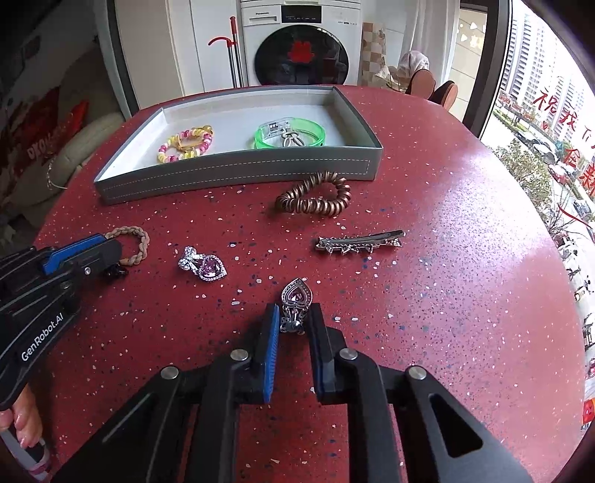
Relative to the camera, where is the small purple charm? Axes are x right, y down, z forward; units are millimeters.
-52, 10, 143
If the camera's axes are x right, y down, z forward, what are the coordinates of the silver hair clip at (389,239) relative to the camera, in millimeters?
69, -10, 150
